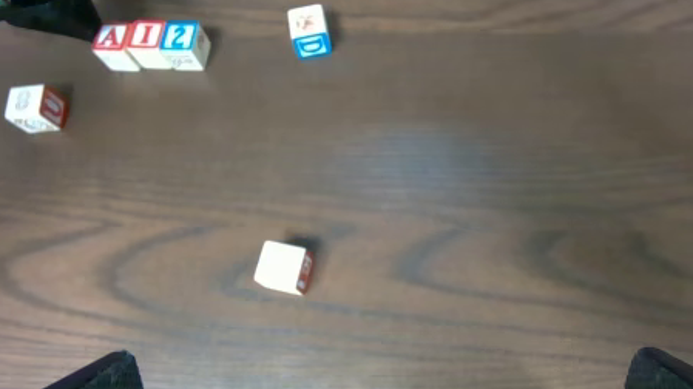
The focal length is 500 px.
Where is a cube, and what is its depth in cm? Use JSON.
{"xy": [283, 272], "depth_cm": 35.2}
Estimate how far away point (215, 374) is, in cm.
36.1
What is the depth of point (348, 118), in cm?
42.1
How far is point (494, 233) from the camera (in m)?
0.378
